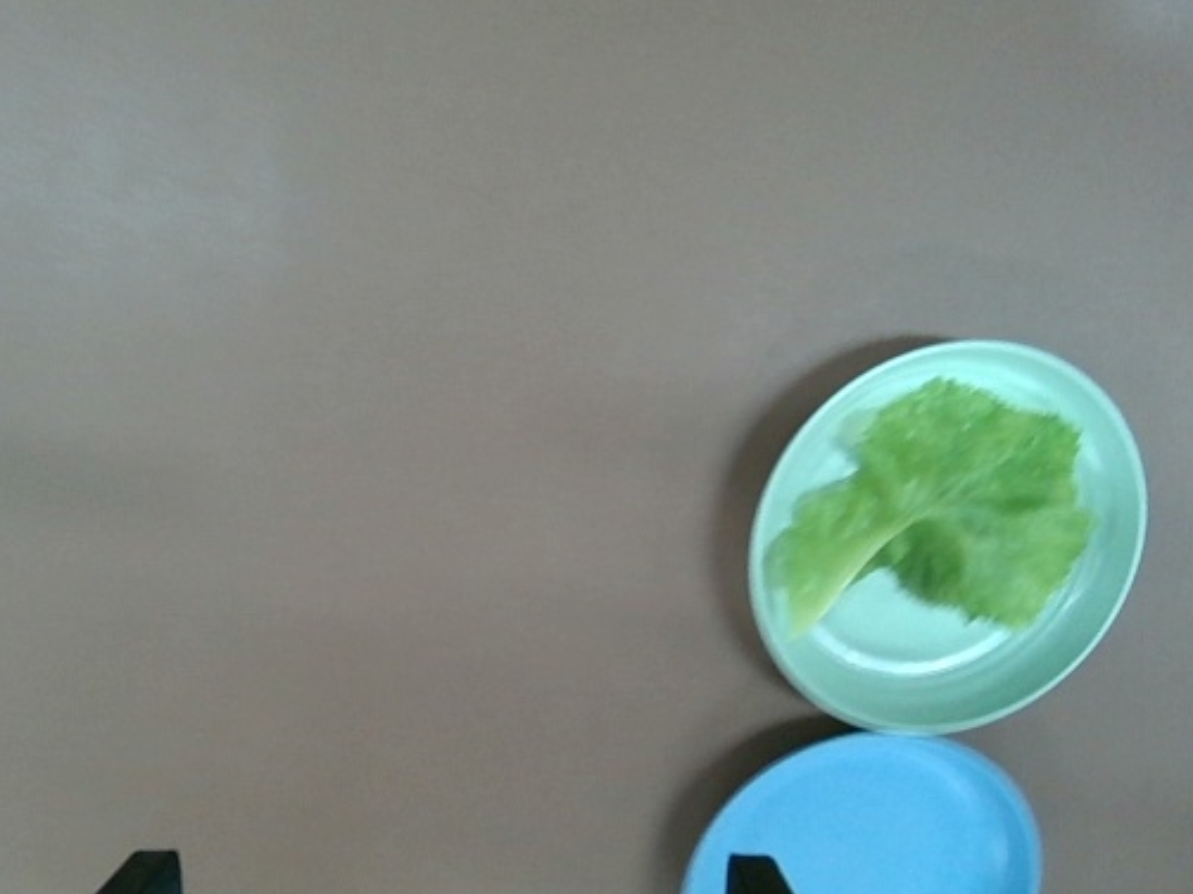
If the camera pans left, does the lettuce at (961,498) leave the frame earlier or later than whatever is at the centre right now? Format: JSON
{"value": "earlier"}
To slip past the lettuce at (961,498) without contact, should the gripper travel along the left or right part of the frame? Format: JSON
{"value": "left"}
